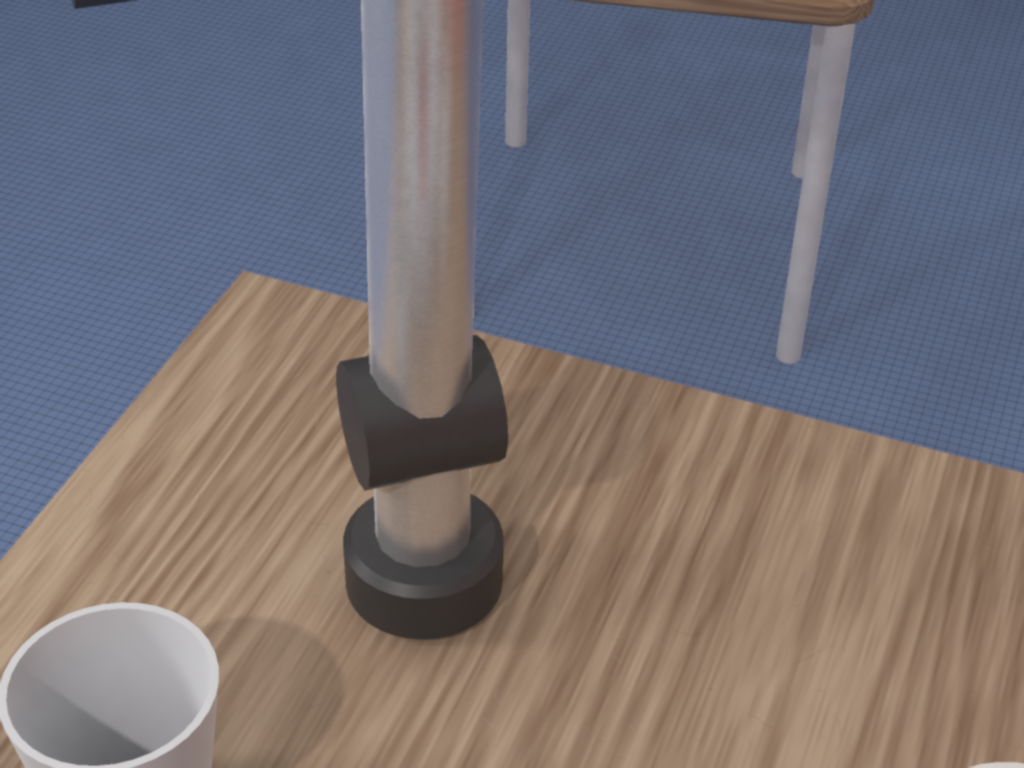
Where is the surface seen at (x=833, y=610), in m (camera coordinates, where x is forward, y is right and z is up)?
(0.807, 0.148, -0.104)

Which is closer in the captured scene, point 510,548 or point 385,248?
point 385,248

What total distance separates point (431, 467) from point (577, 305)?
4.442ft

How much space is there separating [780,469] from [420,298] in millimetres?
278

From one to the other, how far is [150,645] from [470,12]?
283mm

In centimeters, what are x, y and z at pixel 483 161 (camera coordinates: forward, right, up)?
(229.9, -3.7, 29.1)

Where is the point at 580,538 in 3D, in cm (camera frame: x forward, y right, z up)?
(83.8, 3.3, -7.4)

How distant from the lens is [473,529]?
0.793 m

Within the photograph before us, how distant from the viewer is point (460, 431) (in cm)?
72.1

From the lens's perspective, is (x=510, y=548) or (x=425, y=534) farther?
(x=510, y=548)

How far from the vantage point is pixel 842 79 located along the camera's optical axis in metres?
1.759

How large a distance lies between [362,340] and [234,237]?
1252 millimetres

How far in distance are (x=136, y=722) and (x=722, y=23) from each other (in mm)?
2038

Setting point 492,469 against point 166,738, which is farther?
point 492,469

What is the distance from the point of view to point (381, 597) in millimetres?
772

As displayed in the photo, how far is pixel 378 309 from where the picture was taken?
0.684m

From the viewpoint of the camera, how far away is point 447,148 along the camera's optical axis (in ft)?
2.046

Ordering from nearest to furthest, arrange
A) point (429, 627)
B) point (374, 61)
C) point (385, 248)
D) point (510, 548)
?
1. point (374, 61)
2. point (385, 248)
3. point (429, 627)
4. point (510, 548)

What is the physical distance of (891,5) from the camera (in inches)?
103.85

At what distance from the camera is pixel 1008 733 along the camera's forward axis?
0.755 meters

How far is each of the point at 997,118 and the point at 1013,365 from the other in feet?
1.751

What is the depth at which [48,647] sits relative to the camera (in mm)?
680

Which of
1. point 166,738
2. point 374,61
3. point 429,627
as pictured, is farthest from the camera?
point 429,627
